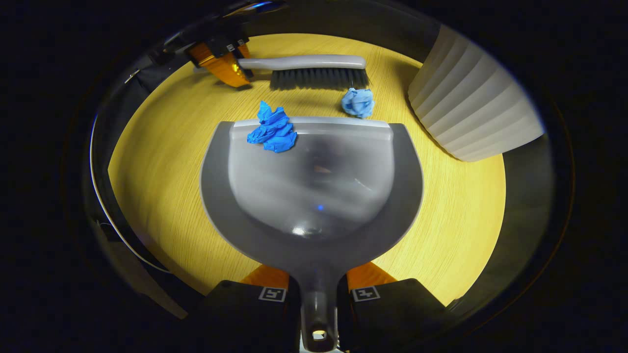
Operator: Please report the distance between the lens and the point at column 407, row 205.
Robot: about 120 millimeters
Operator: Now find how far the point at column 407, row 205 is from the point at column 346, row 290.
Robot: about 95 millimeters
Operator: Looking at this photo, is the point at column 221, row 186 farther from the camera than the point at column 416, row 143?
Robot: no
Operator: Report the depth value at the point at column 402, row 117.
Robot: about 193 millimeters
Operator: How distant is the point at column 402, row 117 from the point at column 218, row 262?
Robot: about 337 millimeters
